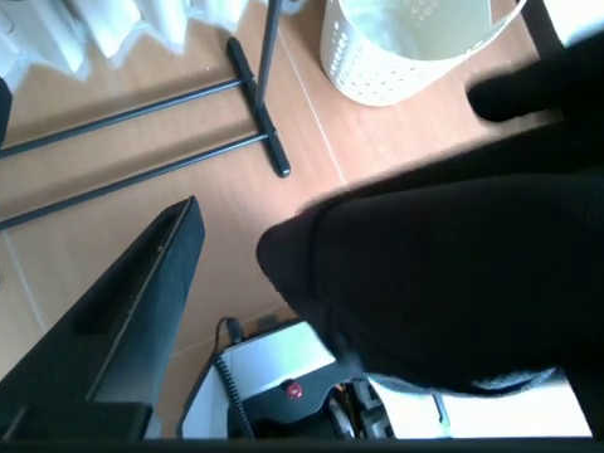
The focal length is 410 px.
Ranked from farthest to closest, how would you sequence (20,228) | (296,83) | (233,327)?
(296,83)
(20,228)
(233,327)

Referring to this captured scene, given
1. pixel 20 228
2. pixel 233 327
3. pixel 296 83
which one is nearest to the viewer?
pixel 233 327

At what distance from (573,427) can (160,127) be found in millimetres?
1482

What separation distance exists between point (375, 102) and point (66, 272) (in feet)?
3.054

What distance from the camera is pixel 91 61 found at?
1107 mm

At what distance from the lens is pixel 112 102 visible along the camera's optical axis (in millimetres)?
1109

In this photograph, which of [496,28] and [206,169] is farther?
[206,169]

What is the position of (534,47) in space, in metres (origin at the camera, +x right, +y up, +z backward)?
(0.801, 0.619, -1.366)

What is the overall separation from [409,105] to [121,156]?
836mm

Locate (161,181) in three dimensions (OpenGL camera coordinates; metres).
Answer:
(-0.365, 0.117, -1.104)

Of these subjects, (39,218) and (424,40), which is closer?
(39,218)

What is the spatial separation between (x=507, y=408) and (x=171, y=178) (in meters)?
1.155

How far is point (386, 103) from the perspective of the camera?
3.942 ft

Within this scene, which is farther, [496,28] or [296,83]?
[296,83]

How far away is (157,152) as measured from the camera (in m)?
1.110

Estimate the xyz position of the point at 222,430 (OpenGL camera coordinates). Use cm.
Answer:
(-15.2, -39.2, -79.7)

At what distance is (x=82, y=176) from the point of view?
107.1 centimetres

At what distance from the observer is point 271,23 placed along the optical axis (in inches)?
29.45

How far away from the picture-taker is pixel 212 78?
1.162 m

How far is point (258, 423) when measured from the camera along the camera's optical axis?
0.830 meters

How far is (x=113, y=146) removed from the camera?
1.093 m

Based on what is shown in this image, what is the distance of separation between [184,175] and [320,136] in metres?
0.393

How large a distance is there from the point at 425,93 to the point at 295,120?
1.410 feet
